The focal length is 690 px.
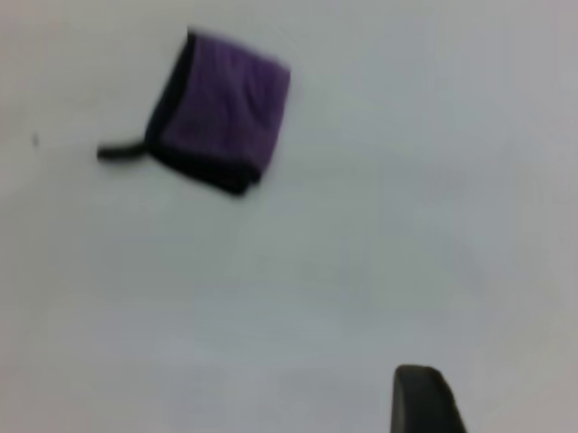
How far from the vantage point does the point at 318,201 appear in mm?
531

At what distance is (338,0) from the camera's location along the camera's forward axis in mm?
606

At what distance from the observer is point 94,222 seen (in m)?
0.516

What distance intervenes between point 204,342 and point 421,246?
0.569ft

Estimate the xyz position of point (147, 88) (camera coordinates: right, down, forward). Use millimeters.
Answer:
(-116, -106, 569)

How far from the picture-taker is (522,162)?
54.8cm

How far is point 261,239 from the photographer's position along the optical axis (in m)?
0.516

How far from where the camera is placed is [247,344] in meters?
0.481

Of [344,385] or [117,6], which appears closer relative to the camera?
[344,385]

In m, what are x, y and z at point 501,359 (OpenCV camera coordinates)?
(0.145, 0.098, 0.483)

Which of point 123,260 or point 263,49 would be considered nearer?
point 123,260

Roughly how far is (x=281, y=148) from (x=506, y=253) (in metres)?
0.187

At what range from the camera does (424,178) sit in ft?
1.776

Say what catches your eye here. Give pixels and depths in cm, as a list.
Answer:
- purple rag [221, 113]: 55.6 cm

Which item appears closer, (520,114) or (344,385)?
(344,385)

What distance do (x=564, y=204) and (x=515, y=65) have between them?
127 millimetres

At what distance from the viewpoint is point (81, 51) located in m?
0.583

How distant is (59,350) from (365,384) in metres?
0.210
